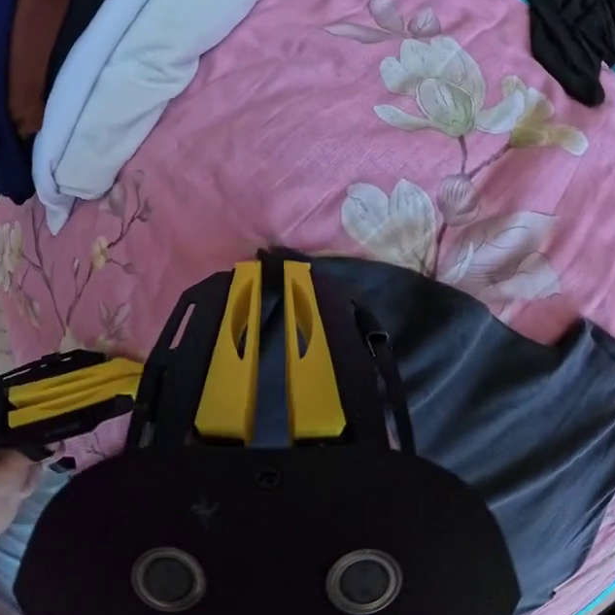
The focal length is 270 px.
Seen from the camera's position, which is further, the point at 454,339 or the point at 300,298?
the point at 454,339

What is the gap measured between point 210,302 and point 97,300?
15.5 cm

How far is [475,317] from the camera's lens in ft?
0.441

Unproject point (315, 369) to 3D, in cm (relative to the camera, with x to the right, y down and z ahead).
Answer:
(0.2, 1.7, 7.6)

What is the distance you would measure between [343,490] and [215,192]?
0.557 ft

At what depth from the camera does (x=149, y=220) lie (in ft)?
0.545

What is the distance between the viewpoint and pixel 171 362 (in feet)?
0.236

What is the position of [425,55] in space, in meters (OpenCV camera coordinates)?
(0.086, -0.158, 0.121)

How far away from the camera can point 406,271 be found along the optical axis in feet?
0.475

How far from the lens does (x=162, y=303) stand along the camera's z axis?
167 millimetres

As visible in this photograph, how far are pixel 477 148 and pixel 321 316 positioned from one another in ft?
0.459

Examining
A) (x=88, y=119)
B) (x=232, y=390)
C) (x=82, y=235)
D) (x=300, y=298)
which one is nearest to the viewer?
(x=232, y=390)

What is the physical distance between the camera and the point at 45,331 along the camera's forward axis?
0.196m

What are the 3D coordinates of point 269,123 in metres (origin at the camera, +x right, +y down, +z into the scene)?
(-0.022, -0.118, 0.148)

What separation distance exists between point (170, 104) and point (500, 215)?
0.250 m

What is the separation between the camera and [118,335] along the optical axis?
6.80 inches

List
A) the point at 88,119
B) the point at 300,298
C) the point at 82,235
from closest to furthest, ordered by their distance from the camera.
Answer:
the point at 300,298
the point at 88,119
the point at 82,235

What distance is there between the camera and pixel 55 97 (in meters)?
0.095

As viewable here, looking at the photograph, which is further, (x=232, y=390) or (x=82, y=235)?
(x=82, y=235)

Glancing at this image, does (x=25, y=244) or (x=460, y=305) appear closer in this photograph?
(x=460, y=305)

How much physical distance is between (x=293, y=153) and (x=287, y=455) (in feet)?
0.511

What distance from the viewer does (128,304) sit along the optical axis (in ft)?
0.560

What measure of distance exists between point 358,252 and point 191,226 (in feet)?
0.352
